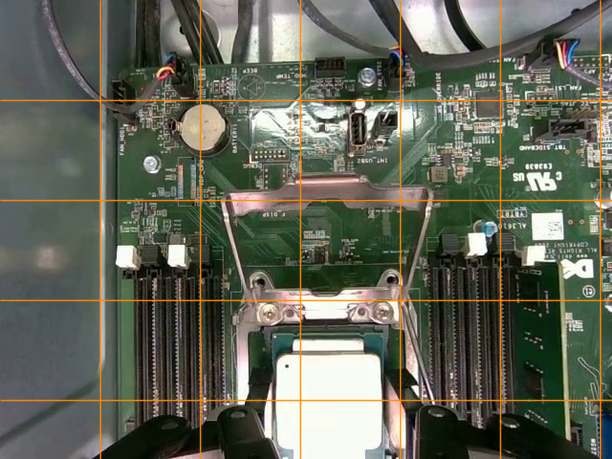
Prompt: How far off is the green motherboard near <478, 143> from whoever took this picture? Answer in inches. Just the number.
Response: 6.3

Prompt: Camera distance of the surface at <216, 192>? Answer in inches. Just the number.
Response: 6.5

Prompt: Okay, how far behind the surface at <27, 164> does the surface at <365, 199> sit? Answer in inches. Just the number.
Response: 1.7

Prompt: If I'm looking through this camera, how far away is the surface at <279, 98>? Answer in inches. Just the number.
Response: 6.5

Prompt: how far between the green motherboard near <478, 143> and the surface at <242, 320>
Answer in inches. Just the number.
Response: 4.9

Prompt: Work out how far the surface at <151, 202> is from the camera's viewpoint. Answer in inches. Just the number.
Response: 6.5

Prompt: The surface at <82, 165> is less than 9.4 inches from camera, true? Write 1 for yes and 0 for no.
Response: 1

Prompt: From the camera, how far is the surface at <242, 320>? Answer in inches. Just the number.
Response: 6.2

